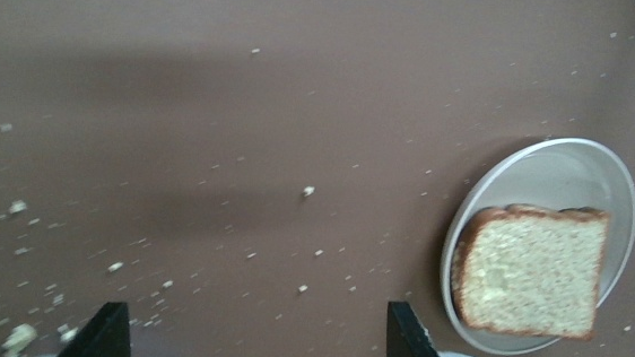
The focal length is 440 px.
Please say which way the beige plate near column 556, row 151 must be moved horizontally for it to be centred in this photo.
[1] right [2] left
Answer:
[2]
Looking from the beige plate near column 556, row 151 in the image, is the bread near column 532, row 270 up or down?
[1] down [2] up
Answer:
[1]
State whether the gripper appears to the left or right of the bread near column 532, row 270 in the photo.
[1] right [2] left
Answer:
[2]
